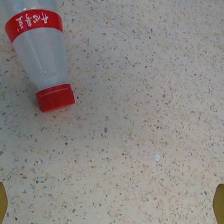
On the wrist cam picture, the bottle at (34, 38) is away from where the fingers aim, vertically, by forty-six millimetres up.
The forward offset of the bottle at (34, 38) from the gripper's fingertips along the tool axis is one hundred eleven millimetres.
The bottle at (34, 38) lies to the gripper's left.
